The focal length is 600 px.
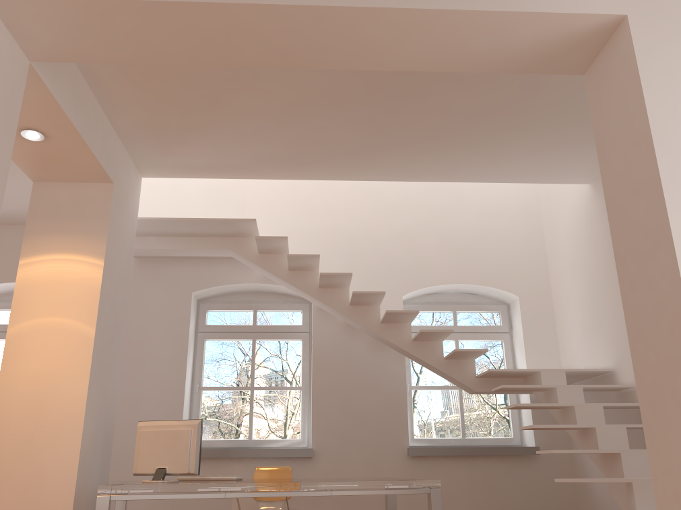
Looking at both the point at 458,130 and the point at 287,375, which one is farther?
the point at 287,375

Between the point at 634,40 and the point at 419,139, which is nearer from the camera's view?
the point at 634,40

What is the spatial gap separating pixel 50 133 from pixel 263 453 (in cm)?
355

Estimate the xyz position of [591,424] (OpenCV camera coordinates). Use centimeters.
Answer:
(190, 129, 454)

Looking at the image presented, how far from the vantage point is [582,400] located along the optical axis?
4.89 metres

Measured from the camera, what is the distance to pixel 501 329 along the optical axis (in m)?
6.85

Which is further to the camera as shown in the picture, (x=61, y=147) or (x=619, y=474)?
(x=61, y=147)

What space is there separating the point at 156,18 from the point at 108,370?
9.25 ft

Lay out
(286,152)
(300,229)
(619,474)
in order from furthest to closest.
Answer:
(300,229) → (286,152) → (619,474)

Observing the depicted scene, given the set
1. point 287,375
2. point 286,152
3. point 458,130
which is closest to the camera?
point 458,130

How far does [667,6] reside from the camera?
3.04 meters

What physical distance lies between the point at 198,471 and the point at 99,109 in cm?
271

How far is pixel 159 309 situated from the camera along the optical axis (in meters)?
6.39

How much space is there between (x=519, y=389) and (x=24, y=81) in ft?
13.8

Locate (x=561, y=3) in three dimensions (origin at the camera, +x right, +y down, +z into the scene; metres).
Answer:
(1.11, -1.27, 3.02)

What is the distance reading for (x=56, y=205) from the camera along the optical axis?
4.68 m

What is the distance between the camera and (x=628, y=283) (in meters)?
2.97

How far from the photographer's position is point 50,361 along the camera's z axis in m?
4.28

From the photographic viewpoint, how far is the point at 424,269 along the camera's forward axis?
6.69 metres

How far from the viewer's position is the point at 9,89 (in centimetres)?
310

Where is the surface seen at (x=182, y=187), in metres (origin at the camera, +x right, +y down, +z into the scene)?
(-1.82, -0.78, 6.87)

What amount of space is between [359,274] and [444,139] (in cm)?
216

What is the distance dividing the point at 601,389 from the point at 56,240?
15.1ft
